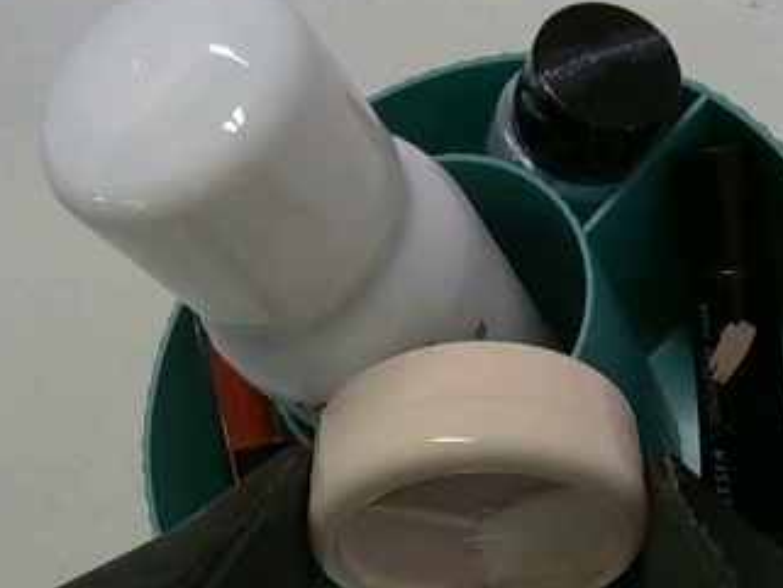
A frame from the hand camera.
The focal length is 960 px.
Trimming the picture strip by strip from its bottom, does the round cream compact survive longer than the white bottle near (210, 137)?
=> no
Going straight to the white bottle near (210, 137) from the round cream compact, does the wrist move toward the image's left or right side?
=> left
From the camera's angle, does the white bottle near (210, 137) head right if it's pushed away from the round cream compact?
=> no
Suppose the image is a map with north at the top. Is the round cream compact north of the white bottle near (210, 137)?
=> no
